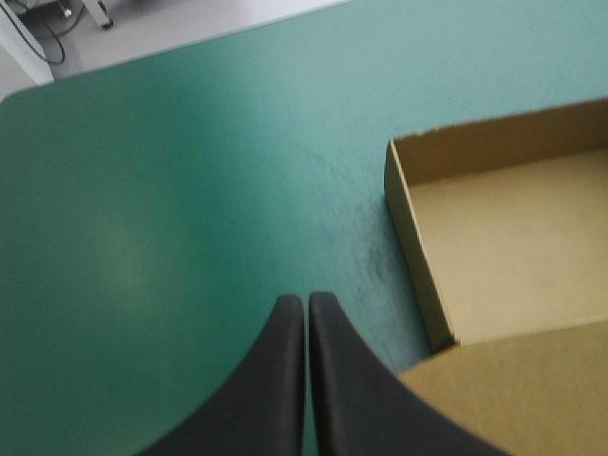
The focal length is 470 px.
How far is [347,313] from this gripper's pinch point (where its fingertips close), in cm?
34.5

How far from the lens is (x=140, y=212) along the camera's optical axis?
0.540 metres

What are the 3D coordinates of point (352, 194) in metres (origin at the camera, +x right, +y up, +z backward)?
(0.058, 0.011, -0.515)

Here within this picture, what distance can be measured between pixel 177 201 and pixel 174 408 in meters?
0.219

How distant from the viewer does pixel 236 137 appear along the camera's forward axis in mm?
574

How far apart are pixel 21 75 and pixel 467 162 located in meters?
1.368

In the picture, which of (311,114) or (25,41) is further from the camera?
(25,41)

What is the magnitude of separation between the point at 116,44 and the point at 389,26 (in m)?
1.353

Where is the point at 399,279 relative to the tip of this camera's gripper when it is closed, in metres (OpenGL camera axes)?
(0.096, -0.043, -0.343)

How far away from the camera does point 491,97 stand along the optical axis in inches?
21.61

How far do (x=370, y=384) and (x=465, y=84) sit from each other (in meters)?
0.548

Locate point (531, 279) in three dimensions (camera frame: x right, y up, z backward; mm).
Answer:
(217, -71, -445)

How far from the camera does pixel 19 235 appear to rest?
1.800 ft

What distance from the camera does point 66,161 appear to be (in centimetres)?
59.1

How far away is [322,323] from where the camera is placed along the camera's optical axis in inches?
3.90

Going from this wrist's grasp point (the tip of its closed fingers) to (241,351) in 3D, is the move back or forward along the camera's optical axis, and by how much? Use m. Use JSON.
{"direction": "forward", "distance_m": 0.330}

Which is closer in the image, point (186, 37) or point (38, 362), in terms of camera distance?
point (38, 362)

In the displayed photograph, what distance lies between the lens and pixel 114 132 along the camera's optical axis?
603 mm

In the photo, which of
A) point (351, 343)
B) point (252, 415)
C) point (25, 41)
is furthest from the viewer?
point (25, 41)

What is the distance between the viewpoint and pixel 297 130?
56.6 centimetres

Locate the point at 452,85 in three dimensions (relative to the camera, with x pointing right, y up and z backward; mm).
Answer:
(182, 143, -565)

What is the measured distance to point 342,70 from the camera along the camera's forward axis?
60.0 centimetres

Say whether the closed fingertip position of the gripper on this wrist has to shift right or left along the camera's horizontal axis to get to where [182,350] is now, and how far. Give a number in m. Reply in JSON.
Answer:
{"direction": "left", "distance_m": 0.116}

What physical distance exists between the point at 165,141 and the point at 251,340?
0.275 meters

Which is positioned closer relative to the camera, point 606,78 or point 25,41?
point 606,78

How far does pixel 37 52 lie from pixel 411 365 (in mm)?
1653

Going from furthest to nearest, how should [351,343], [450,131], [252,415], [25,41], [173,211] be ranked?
[25,41] → [173,211] → [450,131] → [351,343] → [252,415]
